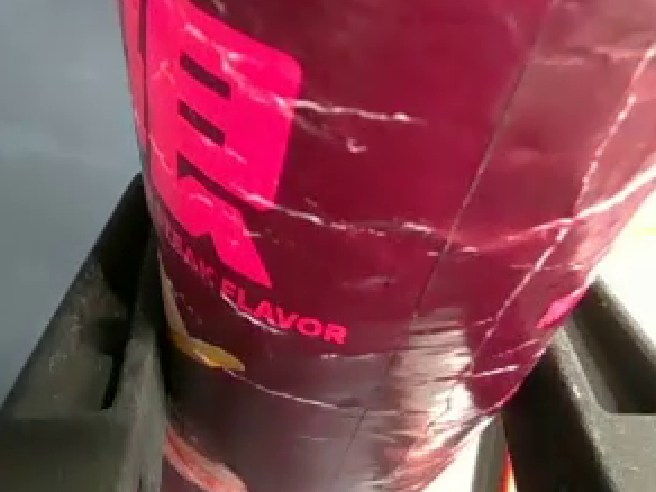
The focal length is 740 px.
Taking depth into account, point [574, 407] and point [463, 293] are 1.1 in apart.
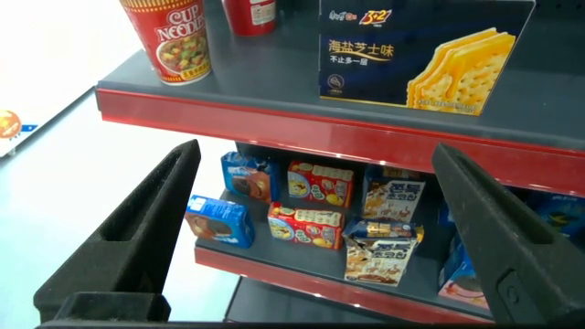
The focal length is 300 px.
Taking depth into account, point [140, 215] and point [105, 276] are 0.9 in apart.
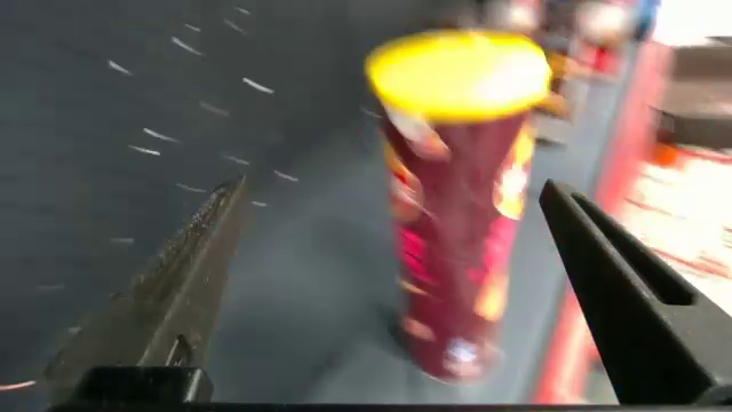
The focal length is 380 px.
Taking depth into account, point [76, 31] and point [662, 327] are 11.1 in apart.
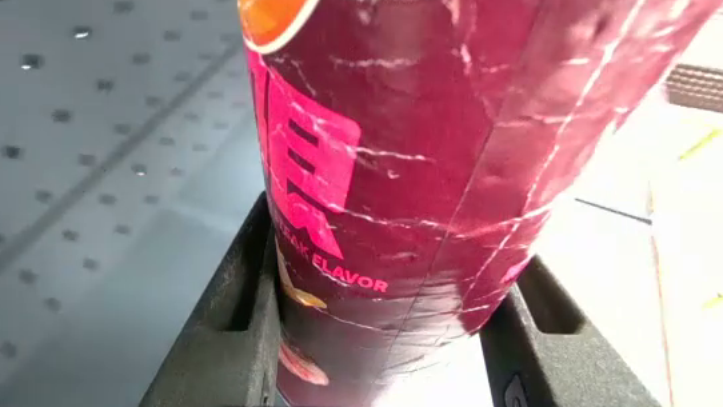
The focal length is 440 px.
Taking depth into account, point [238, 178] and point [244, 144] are 1.0 in apart.
